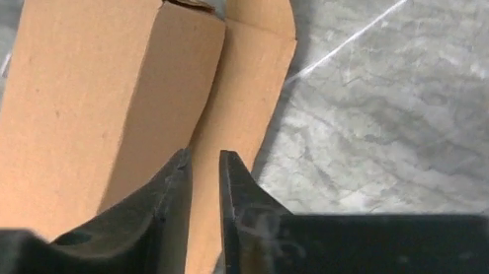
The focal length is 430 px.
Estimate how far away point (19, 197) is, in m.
0.244
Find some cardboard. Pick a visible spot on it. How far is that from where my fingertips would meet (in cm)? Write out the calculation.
Where the fingertips would meet: at (206, 160), depth ≈ 14.9 cm
Cardboard: at (118, 49), depth ≈ 20.8 cm
Forward = object depth − fingertip depth = 20.8 − 14.9 = 5.9 cm
Right of the fingertips ≈ -4.5 cm
Down from the fingertips ≈ -4.6 cm
Total distance = √(forward² + right² + down²) = √(5.9² + (-4.5)² + (-4.6)²) = 8.7 cm
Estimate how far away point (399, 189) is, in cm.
20.6
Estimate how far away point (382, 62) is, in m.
0.207
